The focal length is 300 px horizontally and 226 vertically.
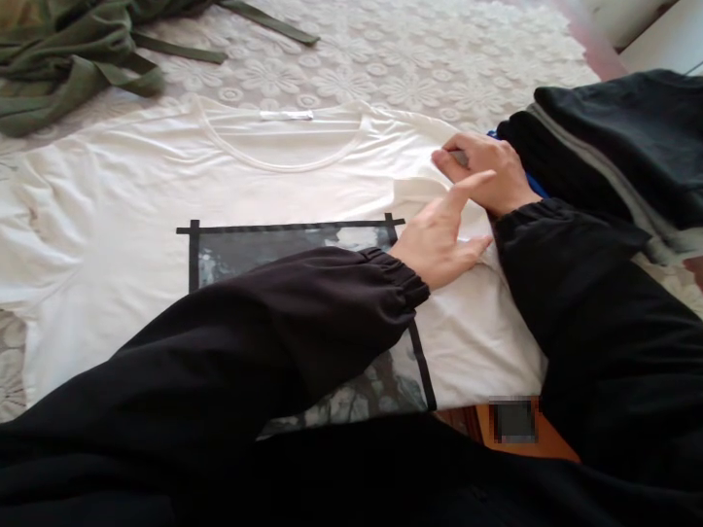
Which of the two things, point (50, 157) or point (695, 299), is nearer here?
point (50, 157)

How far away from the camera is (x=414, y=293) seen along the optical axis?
24.5cm

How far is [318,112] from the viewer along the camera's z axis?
1.304 ft

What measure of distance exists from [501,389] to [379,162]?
36.0 centimetres

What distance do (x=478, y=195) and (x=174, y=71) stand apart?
438 mm

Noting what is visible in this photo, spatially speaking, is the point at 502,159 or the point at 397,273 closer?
the point at 397,273

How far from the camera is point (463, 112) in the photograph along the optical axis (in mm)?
443

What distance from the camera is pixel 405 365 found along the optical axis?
291 mm

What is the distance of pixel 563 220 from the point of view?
294mm

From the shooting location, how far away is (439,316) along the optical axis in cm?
30.9

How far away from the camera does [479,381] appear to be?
29.3cm

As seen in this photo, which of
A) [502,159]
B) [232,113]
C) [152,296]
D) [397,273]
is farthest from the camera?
[232,113]

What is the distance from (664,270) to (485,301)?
0.257 meters

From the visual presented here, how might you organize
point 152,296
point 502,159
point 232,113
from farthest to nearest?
point 232,113
point 502,159
point 152,296

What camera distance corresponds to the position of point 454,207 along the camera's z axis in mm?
276

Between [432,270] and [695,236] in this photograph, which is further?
[695,236]

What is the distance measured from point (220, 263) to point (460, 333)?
25.9 cm

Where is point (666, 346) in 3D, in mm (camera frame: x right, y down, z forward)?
(264, 93, 255)

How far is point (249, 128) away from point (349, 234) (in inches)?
8.55

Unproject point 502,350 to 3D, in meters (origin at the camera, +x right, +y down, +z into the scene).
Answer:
(0.153, 0.118, 0.306)

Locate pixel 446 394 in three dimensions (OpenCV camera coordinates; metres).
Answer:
(0.091, 0.166, 0.285)

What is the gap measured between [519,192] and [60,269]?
0.474 meters

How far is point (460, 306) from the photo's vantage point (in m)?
0.316
